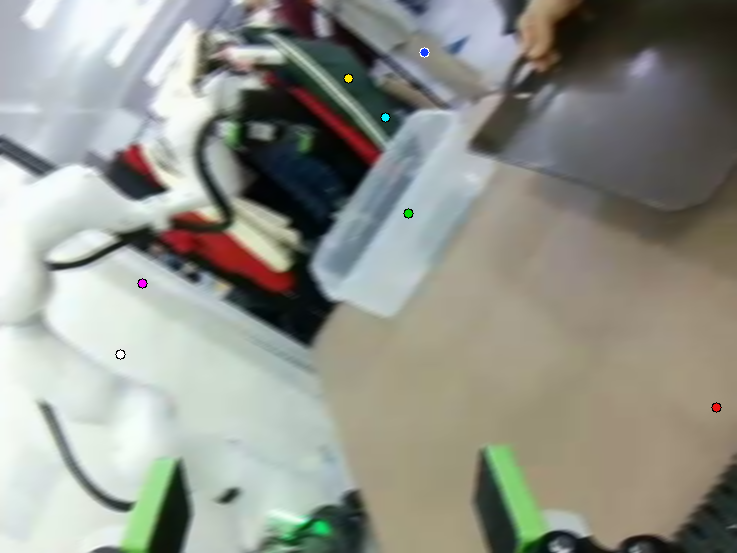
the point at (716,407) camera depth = 0.33 m
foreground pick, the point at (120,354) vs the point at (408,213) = The point at (408,213)
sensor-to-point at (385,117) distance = 1.87 m
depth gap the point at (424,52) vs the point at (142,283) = 1.17 m
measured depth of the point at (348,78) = 1.82 m
